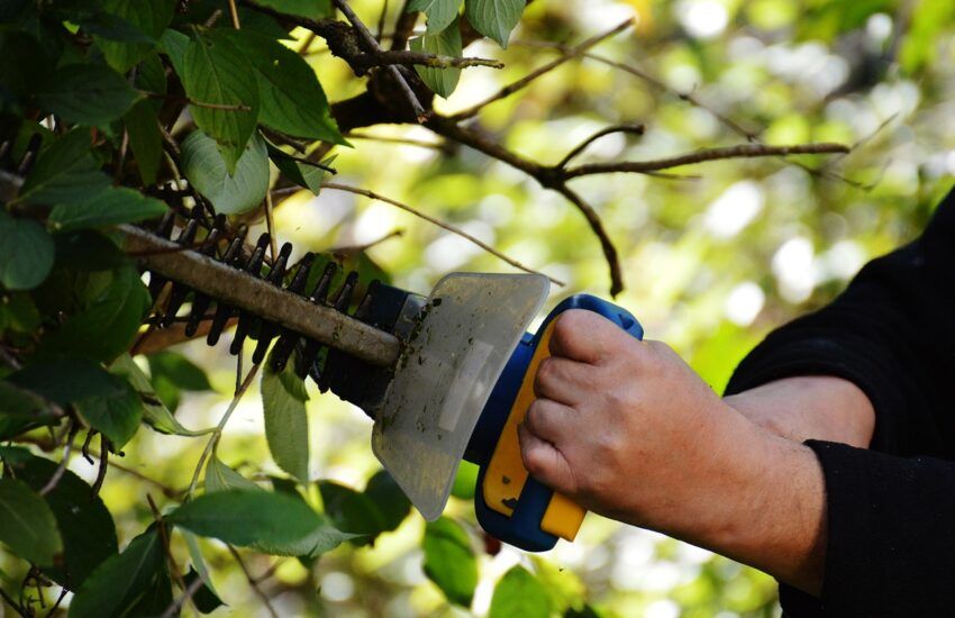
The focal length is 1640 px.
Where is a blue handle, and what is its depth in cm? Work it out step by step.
Location: (499, 416)
Edge pixels: (494, 535), (575, 294)
Apparent size = √((575 − 494)² + (535 − 294)²) = 254 px
Physical size ≈ 13.0 cm
Depth = focal length × physical size ÷ apparent size = 1640 × 13.0 ÷ 254 = 83.9 cm
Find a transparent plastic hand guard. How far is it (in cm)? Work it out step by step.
Location: (451, 379)
Edge pixels: (401, 487), (498, 275)
Apparent size = √((498 − 401)² + (487 − 275)²) = 233 px
Physical size ≈ 11.5 cm
Depth = focal length × physical size ÷ apparent size = 1640 × 11.5 ÷ 233 = 80.9 cm
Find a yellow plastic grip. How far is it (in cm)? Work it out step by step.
Location: (512, 464)
Edge pixels: (542, 529), (548, 325)
Apparent size = √((548 − 542)² + (529 − 325)²) = 204 px
Physical size ≈ 10.5 cm
Depth = focal length × physical size ÷ apparent size = 1640 × 10.5 ÷ 204 = 84.4 cm
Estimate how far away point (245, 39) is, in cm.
69.1
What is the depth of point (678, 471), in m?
0.818
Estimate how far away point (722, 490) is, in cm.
83.5
